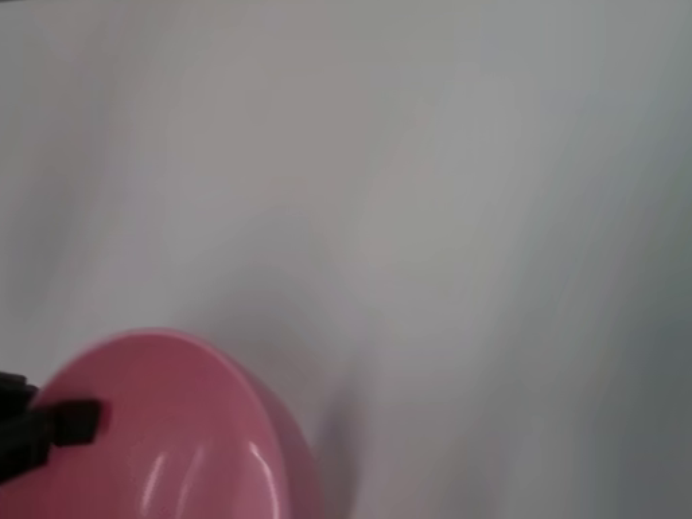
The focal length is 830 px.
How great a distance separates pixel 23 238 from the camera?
1.816 feet

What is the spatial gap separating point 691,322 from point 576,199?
73mm

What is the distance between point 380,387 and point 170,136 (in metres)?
0.220

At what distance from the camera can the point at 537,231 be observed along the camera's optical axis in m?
0.383

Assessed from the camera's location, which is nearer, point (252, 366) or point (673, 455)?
point (673, 455)

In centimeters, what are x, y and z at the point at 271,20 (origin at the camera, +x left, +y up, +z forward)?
(4.5, 14.3, 49.6)

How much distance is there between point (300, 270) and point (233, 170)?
85mm

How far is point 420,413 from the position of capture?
0.383m

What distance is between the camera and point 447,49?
0.433 m

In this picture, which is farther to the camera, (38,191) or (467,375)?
(38,191)

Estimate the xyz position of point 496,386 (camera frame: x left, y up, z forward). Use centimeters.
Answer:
(-6.6, -5.6, 37.2)

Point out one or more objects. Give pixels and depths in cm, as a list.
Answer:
- bowl (166, 461): 39.2 cm

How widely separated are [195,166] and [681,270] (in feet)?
0.911

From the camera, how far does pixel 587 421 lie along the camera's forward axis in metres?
0.352

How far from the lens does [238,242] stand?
46.0cm

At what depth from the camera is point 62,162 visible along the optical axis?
21.84 inches

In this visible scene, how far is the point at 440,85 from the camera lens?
1.406 feet

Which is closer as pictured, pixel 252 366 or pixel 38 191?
pixel 252 366
